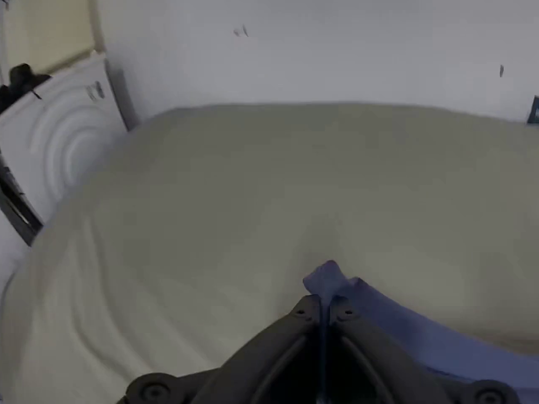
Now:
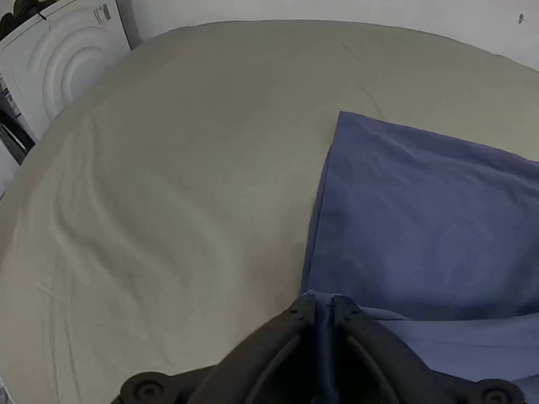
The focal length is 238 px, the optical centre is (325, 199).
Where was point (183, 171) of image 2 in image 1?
[188, 309]
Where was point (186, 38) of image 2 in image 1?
[179, 127]
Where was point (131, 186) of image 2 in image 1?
[146, 316]
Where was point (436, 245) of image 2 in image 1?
hidden
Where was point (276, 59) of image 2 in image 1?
[260, 170]
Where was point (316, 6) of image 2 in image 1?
[301, 86]
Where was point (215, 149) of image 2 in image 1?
[211, 290]
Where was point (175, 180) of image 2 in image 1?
[183, 318]
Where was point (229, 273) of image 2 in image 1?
hidden
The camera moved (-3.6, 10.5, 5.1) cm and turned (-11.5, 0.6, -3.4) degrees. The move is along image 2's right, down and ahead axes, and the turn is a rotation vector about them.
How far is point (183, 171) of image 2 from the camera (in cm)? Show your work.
In image 1: (188, 309)
Lens distortion: too large to triangulate
Depth: about 21.8 cm
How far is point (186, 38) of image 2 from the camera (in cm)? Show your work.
In image 1: (179, 127)
Lens distortion: too large to triangulate
Depth: about 54.4 cm
